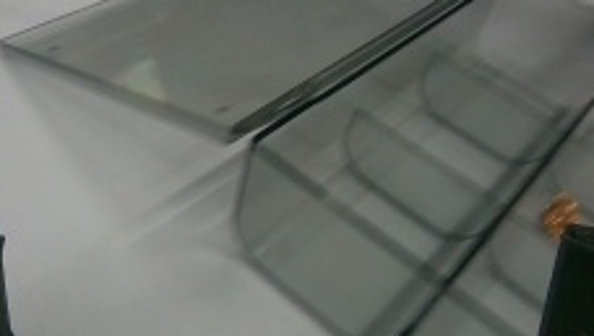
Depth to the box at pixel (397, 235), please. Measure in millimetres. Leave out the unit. 200
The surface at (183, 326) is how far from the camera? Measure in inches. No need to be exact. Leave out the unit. 6
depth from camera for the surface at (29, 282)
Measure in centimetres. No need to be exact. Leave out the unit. 15
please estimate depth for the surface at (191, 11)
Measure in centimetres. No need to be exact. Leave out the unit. 27
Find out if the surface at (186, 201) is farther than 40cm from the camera No
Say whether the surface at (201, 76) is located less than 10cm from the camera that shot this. No
